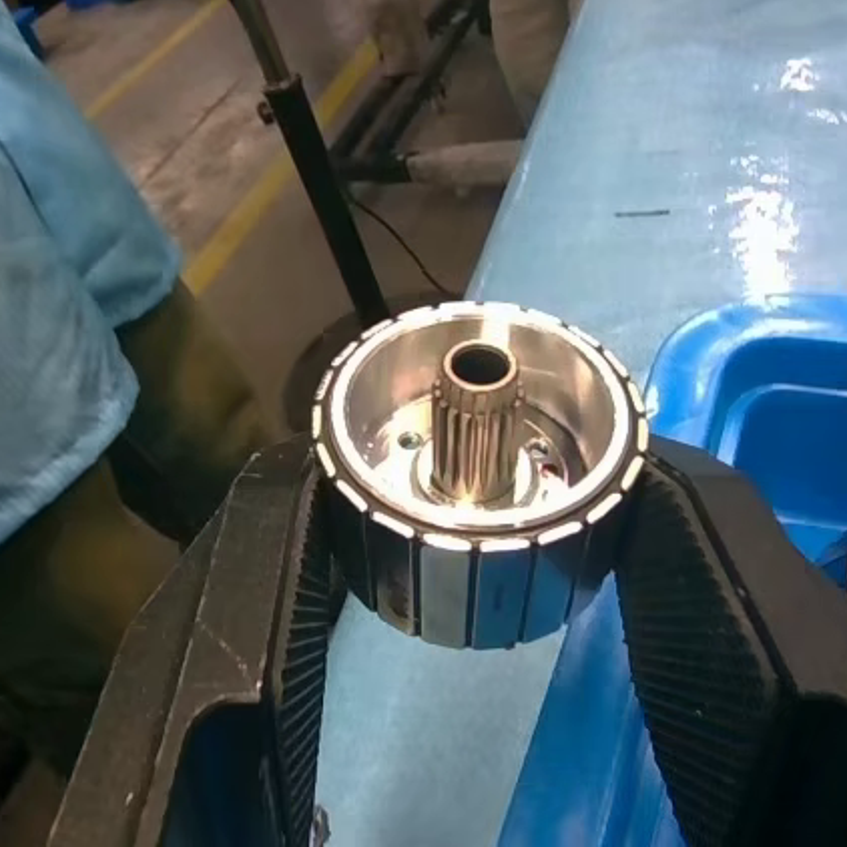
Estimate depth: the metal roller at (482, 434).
About 8.7cm.
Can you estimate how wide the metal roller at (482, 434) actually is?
About 3.5cm.
